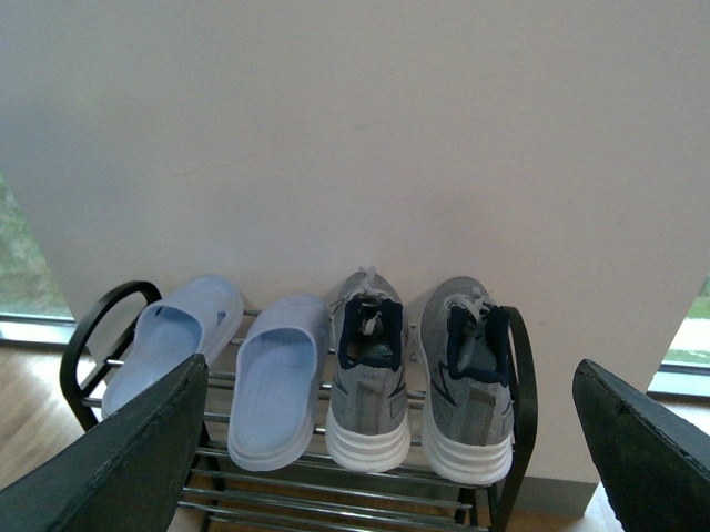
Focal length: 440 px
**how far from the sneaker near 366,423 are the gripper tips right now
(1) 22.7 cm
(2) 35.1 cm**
(2)

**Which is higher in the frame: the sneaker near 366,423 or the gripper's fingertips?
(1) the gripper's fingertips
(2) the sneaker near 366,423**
(1)

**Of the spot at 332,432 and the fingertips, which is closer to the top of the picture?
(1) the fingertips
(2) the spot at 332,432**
(1)

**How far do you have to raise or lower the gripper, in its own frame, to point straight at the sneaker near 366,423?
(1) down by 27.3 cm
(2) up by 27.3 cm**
(1)

